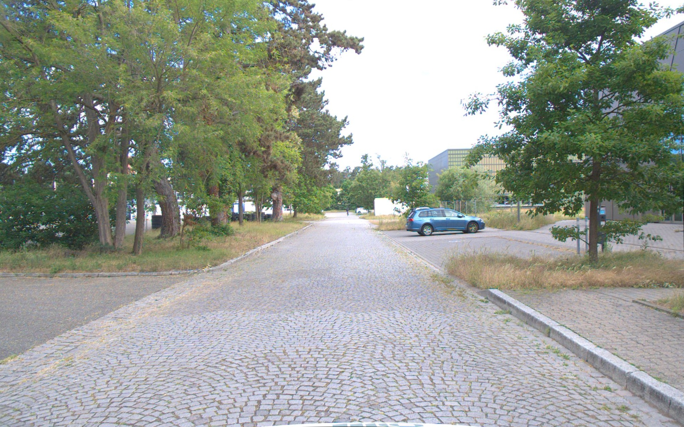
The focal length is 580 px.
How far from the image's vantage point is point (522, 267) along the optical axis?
12.0 metres

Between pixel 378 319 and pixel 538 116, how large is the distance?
560 cm

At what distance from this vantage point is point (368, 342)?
6.57m

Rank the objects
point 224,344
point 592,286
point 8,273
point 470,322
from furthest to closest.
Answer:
point 8,273 > point 592,286 > point 470,322 > point 224,344

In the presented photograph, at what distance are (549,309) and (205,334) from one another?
4667 mm

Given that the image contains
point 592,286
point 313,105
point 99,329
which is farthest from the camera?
point 313,105

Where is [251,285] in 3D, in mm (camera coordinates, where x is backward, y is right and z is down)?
(-12219, -2039, 1526)

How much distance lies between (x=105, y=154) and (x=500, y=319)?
13.1 meters

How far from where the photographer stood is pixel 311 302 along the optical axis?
9.49m

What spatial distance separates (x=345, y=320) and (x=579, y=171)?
20.6 ft

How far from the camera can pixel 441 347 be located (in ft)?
21.0

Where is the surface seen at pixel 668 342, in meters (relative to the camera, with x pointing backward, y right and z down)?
(-6.04, 3.37, 1.33)

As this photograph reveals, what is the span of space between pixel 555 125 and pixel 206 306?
24.1 feet

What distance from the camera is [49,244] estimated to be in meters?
18.9

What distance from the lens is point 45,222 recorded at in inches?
646

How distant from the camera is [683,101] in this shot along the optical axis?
1074cm

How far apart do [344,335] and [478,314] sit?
2370 mm

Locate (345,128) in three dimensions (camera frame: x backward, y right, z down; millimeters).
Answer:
(-54109, -202, -7305)

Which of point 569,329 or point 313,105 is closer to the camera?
point 569,329

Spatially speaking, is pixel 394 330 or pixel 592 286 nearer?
pixel 394 330

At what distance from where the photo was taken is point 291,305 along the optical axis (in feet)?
30.6

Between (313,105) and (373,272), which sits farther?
(313,105)

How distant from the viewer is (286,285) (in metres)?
11.8
